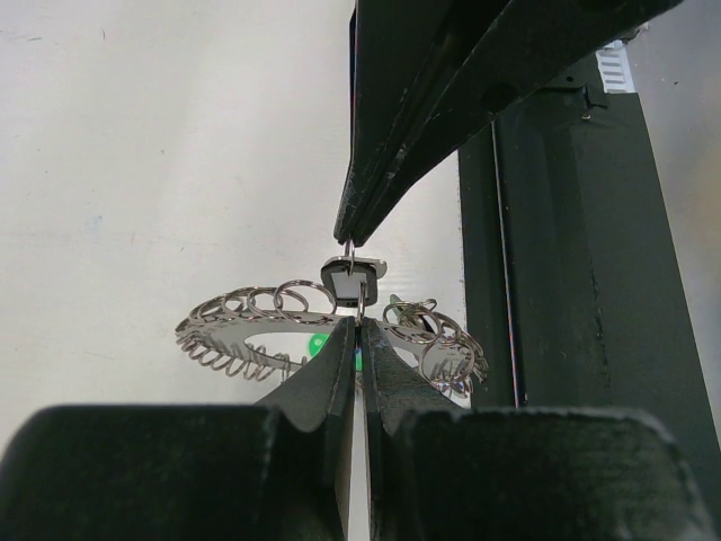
**What depth does the camera see pixel (265, 392) at? Answer in a sentence.**
I'd estimate 0.315 m.

**How far is pixel (610, 240) to pixel (694, 381)? Tell me briefly.**
Roughly 0.117 m in a straight line.

**How much is the distance from pixel (690, 278) to pixel (92, 189)? Answer in a sentence.**
I get 0.490 m.

**How much distance separates the camera from pixel (92, 189)? Tell me briefly.**
0.374 m or so.

**What is the distance between pixel (148, 178) and pixel (192, 281), measured point to point? Tell me briefly.**
Estimated: 0.107 m.

**Okay, pixel (148, 178) versus pixel (694, 381): which one's closer to the camera? Answer in a sentence.**
Pixel (694, 381) is nearer the lens.

